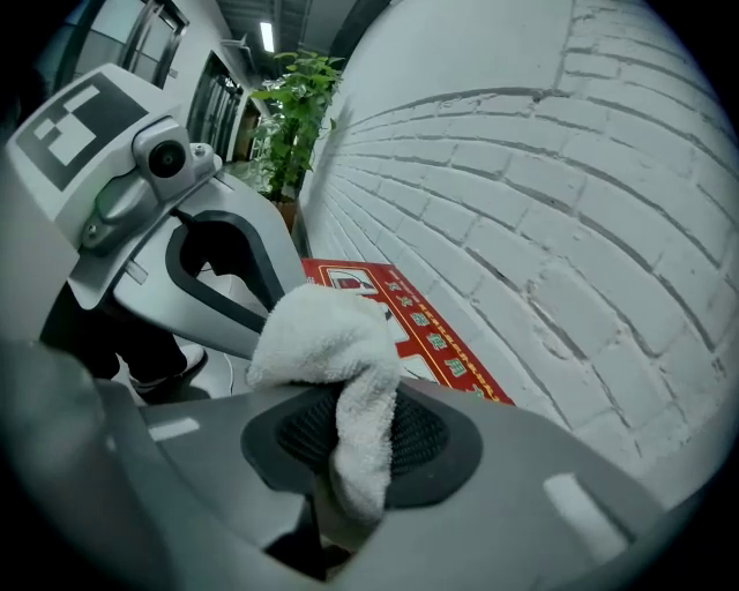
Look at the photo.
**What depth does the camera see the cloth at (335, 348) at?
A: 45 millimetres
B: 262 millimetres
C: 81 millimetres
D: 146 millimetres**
C

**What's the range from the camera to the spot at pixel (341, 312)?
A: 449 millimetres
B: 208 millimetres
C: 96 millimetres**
C

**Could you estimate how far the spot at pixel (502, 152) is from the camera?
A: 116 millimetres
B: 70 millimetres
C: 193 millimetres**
C

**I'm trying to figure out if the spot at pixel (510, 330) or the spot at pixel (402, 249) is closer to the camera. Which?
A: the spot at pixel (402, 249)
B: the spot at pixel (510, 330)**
B

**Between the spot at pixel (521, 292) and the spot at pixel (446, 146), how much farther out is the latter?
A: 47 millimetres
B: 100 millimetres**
B

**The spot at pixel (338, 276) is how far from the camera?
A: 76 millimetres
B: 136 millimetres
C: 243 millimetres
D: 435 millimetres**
C

